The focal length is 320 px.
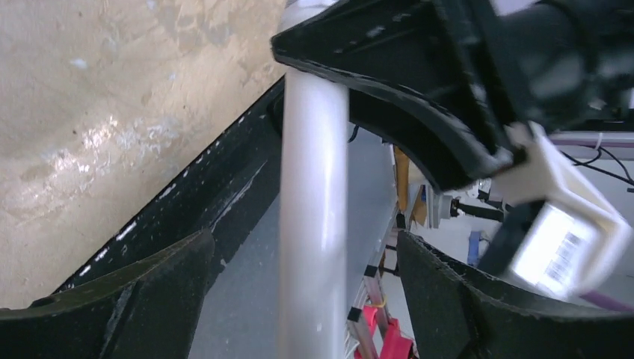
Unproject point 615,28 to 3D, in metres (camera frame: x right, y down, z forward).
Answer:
(0.127, -0.067, 0.138)

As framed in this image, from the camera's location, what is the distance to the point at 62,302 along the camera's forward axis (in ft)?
0.230

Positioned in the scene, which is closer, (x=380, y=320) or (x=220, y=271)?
(x=220, y=271)

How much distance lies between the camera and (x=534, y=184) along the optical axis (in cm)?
13.4

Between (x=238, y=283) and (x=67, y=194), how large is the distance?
20.0 centimetres

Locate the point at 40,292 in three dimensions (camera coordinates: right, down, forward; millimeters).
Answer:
(-180, 71, 203)

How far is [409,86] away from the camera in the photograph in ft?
0.461

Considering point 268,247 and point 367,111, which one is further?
point 268,247

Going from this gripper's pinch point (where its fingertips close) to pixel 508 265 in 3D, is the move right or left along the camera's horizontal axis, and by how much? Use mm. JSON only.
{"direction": "right", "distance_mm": 84}

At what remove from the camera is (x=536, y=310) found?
5.9 centimetres

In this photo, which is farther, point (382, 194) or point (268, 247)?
point (382, 194)

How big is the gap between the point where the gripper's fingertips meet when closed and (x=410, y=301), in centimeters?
5.3

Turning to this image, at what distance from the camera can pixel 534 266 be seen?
12.5 cm

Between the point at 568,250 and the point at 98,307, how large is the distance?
15.6 centimetres

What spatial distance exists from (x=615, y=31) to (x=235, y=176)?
12.17 inches

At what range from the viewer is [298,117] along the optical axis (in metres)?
0.160

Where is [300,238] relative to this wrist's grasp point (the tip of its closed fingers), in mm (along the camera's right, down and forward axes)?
(-2, 3, 5)

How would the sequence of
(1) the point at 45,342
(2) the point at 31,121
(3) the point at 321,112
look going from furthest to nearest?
(2) the point at 31,121
(3) the point at 321,112
(1) the point at 45,342

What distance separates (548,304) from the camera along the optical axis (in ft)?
0.217

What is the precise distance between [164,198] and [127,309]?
212 millimetres

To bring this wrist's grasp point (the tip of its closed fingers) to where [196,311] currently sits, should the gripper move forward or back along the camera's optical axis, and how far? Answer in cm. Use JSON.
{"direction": "back", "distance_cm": 2.4}

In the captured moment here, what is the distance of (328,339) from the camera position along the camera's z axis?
15.2 centimetres

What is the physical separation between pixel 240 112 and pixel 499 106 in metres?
0.273

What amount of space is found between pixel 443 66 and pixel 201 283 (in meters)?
0.136

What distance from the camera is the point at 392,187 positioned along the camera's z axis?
0.902 meters

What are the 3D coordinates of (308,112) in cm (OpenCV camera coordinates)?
(-0.7, -3.4, 15.9)

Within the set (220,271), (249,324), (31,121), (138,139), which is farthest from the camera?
(249,324)
